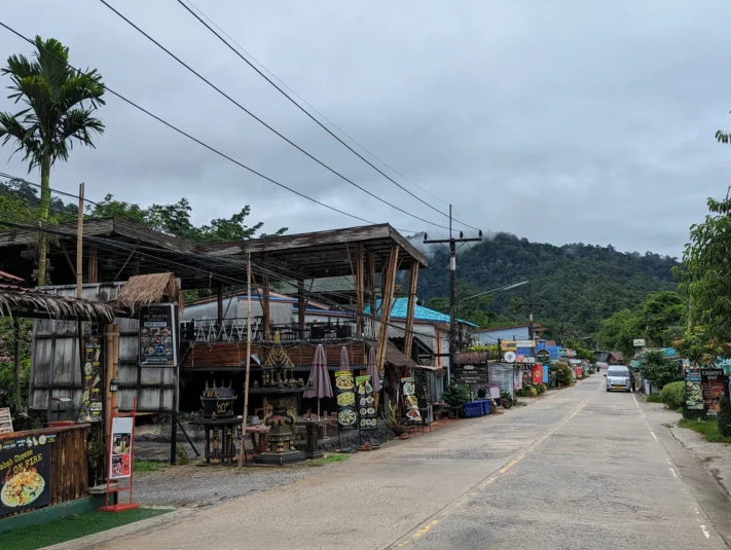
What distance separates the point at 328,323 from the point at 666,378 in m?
30.8

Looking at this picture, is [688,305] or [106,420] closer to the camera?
[106,420]

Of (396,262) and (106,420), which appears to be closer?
(106,420)

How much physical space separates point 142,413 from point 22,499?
25.0ft

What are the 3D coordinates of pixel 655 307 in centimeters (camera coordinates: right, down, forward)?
(2573, 296, 6619)

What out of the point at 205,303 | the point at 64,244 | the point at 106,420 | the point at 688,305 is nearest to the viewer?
the point at 106,420

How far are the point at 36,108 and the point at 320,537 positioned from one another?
566 inches

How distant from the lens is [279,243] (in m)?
24.5

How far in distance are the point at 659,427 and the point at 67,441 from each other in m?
22.9

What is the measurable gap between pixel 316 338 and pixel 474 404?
1332cm

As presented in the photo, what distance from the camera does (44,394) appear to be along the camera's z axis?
17.3 m

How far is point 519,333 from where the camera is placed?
77616 millimetres

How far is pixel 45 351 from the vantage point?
17.4 meters

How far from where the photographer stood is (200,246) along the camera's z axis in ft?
72.8

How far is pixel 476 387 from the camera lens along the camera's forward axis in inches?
1564

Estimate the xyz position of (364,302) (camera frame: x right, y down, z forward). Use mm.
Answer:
(-47, 969, 25379)

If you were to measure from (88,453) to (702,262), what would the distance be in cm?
1011

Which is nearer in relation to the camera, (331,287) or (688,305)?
(688,305)

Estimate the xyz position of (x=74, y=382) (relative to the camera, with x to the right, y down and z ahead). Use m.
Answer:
(-6.89, 2.56, 17.09)

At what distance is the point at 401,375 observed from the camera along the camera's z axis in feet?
90.0

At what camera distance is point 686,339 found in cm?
3062

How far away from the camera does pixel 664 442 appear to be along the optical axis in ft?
70.7

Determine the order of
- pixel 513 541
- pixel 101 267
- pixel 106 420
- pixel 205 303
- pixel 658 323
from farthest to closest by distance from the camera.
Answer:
pixel 658 323
pixel 205 303
pixel 101 267
pixel 106 420
pixel 513 541
